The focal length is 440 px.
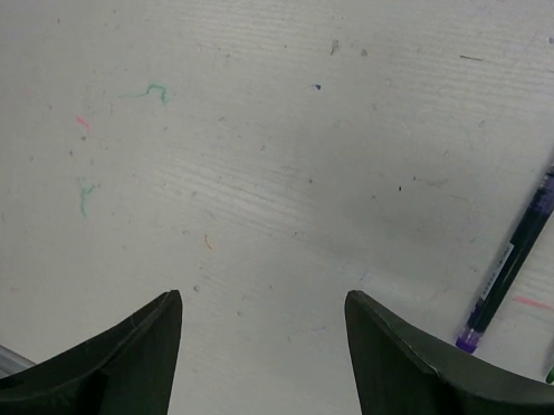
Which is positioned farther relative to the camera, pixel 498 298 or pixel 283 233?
pixel 283 233

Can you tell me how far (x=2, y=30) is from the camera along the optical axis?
0.295m

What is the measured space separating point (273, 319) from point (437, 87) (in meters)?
0.152

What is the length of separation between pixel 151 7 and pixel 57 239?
0.170m

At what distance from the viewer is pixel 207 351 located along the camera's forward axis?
277mm

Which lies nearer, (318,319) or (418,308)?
(418,308)

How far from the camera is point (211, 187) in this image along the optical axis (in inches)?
10.11

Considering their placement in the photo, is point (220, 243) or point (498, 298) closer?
point (498, 298)

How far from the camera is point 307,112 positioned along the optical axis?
23.0 cm

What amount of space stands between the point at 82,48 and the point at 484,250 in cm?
25.9

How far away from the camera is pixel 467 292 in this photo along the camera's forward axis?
216mm

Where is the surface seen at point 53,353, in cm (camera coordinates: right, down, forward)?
(-17.3, 11.3, 32.8)

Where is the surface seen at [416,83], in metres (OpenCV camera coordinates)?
(0.065, -0.058, 0.210)

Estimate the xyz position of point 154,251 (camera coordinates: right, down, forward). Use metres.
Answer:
(-0.078, 0.028, 0.279)

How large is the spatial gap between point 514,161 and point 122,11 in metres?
0.227

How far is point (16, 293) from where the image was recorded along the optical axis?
1.092 feet

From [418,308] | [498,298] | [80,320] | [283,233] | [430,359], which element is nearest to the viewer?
[430,359]

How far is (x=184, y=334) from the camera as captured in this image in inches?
11.06

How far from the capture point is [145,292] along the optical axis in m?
0.286

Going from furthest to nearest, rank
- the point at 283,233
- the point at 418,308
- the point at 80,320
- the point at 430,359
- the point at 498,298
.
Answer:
the point at 80,320
the point at 283,233
the point at 418,308
the point at 498,298
the point at 430,359

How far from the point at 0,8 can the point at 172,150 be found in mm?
160

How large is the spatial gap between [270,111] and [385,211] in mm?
80

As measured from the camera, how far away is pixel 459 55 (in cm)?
20.2
